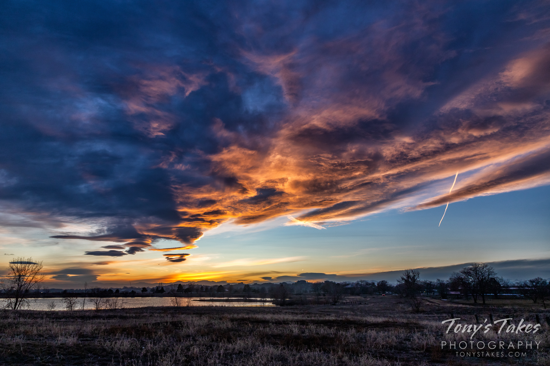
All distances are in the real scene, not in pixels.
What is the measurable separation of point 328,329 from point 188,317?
24.1m

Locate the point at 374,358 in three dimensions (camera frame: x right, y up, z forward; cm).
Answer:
(584, -1030, 1508)

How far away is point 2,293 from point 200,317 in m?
60.2

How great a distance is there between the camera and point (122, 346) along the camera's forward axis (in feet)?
55.2

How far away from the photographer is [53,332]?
2005 centimetres

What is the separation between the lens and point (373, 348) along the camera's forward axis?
1877cm

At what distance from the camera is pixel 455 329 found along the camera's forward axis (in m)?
23.9

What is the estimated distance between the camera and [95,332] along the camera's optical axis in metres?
22.0

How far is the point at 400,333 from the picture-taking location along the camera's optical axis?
2456cm

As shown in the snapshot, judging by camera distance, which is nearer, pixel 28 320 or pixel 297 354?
pixel 297 354

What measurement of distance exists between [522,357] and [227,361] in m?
18.1

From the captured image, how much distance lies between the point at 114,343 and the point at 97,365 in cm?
446

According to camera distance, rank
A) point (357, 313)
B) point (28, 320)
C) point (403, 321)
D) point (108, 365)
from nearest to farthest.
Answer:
point (108, 365) < point (28, 320) < point (403, 321) < point (357, 313)

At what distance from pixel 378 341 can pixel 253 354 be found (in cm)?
1059

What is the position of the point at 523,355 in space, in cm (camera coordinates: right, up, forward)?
(1575, -1095, 1634)

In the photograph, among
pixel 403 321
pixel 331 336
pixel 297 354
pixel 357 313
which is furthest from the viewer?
pixel 357 313

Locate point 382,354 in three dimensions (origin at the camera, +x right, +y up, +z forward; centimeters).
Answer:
(710, -1140, 1708)

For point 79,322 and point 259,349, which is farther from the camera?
point 79,322

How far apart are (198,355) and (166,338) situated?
6.45 metres

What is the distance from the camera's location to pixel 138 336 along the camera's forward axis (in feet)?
68.8

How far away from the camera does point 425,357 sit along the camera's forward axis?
16.6 metres

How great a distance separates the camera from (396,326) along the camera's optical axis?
99.8 feet

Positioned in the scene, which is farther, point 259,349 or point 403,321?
point 403,321
